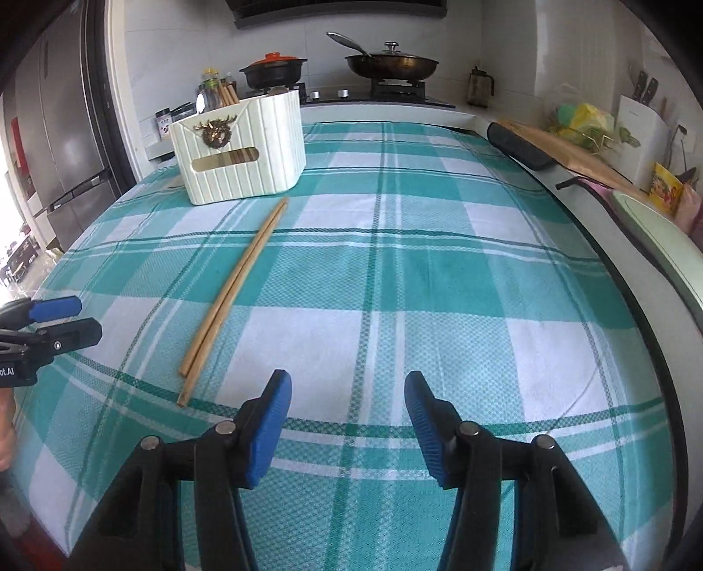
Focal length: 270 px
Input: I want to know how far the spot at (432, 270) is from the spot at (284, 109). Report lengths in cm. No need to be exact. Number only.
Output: 24
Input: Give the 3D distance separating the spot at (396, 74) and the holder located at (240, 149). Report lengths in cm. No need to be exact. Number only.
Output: 69
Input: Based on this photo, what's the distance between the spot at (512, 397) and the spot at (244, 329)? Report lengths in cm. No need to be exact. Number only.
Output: 17
